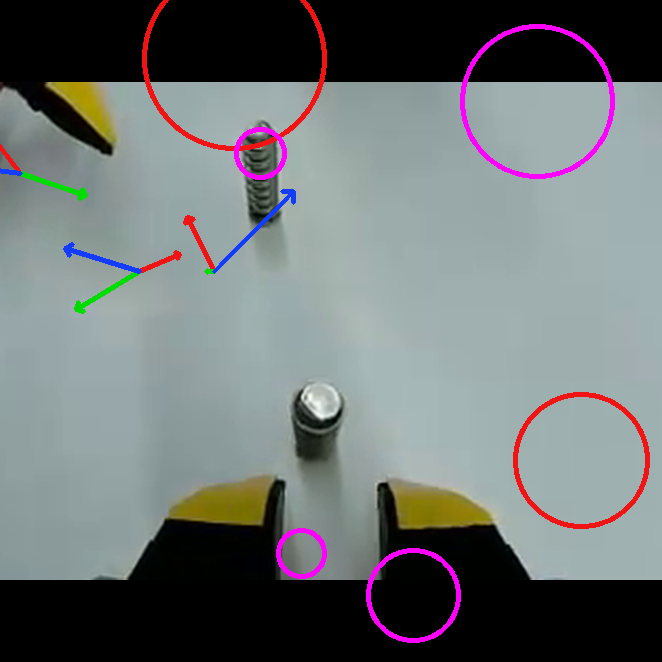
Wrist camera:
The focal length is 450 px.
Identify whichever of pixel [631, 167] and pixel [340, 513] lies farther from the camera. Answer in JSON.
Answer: {"value": "pixel [631, 167]"}
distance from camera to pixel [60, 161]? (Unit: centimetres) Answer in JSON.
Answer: {"value_cm": 24.3}
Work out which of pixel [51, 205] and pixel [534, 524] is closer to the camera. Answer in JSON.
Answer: {"value": "pixel [534, 524]"}
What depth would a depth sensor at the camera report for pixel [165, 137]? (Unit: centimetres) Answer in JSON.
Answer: {"value_cm": 25.5}
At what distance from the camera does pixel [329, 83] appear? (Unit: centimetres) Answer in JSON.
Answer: {"value_cm": 29.1}
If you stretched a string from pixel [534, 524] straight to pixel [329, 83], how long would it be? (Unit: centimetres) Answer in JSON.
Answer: {"value_cm": 30.6}
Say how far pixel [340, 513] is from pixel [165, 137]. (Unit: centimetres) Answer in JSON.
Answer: {"value_cm": 24.2}
